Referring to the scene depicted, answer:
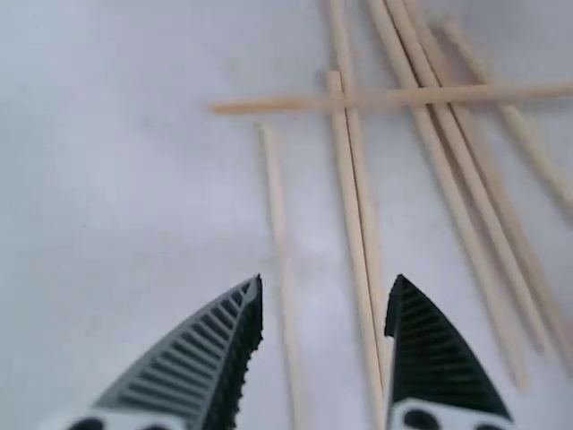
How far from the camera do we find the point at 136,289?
0.644 feet

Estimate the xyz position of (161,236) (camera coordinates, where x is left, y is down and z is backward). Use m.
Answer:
(0.058, 0.009, -0.187)

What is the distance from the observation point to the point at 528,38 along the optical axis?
154 mm

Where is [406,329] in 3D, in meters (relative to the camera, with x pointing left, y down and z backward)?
(-0.030, 0.028, -0.101)

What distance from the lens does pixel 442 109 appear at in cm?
16.3

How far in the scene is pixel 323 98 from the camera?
164mm

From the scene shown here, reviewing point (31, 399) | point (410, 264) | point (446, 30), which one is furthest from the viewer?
point (31, 399)

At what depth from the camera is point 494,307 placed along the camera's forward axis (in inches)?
7.44

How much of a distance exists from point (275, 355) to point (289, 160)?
0.10 m

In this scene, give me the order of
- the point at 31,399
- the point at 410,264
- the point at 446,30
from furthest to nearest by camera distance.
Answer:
the point at 31,399, the point at 410,264, the point at 446,30

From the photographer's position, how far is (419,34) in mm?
155

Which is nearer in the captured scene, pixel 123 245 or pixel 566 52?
pixel 566 52

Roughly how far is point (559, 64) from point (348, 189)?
0.307 feet

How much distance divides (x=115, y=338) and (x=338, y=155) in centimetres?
14.4

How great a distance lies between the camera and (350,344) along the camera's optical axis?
7.82 inches

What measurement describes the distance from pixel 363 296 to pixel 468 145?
81mm

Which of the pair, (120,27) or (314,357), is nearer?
(120,27)

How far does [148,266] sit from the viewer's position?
19.2 centimetres

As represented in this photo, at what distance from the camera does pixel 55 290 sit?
0.20 m

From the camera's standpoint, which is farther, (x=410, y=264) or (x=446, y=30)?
(x=410, y=264)

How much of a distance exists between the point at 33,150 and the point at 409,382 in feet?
0.58

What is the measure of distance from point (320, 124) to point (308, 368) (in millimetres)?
121

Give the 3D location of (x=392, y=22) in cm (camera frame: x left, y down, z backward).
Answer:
(-4.0, -7.4, -15.5)
